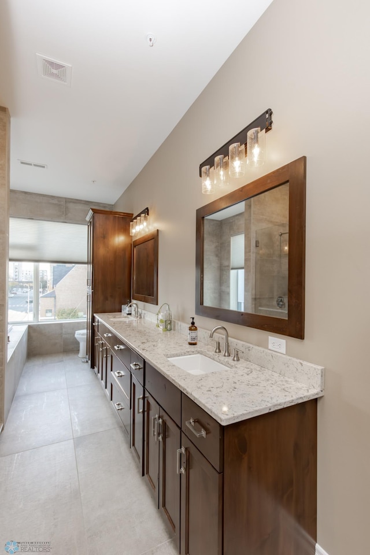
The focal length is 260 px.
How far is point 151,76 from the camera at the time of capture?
199 cm

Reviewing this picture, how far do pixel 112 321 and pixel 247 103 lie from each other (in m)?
2.59

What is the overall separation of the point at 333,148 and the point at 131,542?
85.5 inches

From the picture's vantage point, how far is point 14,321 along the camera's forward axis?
471 cm

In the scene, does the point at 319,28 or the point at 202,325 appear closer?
the point at 319,28

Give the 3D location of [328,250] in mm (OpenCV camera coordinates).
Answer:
(631, -118, 1148)

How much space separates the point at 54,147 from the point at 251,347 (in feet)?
10.3

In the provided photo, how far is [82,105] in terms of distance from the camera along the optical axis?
233 cm

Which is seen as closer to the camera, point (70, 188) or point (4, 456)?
point (4, 456)

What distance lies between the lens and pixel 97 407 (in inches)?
111

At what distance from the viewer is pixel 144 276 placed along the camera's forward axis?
3418 millimetres

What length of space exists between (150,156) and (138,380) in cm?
267

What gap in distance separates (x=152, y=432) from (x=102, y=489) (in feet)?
2.07

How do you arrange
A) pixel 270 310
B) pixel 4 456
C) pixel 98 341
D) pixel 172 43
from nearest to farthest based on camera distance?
pixel 270 310 < pixel 172 43 < pixel 4 456 < pixel 98 341

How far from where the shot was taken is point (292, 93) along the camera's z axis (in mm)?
1327

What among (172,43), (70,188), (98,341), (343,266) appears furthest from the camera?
(70,188)

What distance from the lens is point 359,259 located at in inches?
40.7

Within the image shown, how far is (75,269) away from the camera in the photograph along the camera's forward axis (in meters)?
5.16

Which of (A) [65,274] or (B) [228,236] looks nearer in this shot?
(B) [228,236]

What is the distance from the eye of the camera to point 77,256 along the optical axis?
16.8 ft

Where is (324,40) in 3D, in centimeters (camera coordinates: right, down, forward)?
(62, -106, 117)

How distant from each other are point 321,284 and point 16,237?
502cm

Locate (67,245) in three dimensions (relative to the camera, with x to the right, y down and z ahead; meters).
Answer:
(-2.25, -0.60, 5.02)
